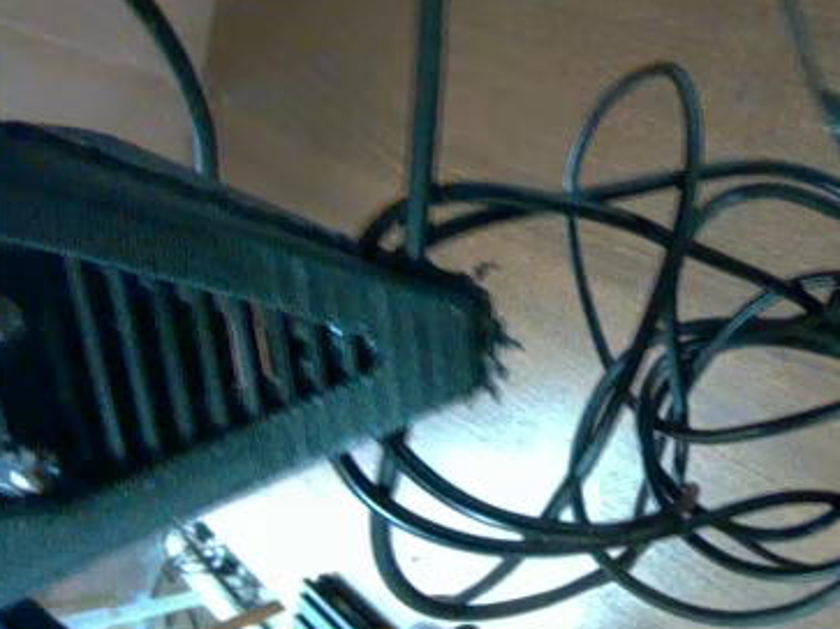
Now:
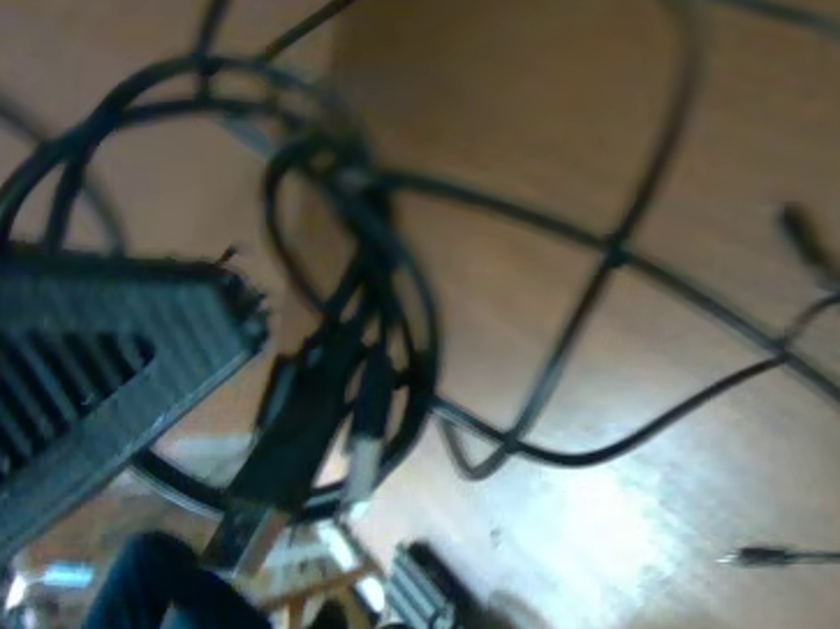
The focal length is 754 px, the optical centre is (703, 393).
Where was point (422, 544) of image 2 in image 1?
[332, 577]
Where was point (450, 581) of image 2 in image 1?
[367, 614]
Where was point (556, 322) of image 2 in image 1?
hidden
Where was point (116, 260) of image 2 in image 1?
moved
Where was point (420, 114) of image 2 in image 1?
[319, 120]
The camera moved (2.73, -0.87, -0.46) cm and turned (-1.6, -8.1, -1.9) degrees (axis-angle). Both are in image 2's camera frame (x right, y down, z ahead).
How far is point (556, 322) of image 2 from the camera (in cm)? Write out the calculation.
In image 1: hidden, so can't triangulate
Depth by eye: about 53.6 cm
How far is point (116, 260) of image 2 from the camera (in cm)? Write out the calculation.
In image 1: it moved, so can't triangulate
Depth by eye: about 13.1 cm
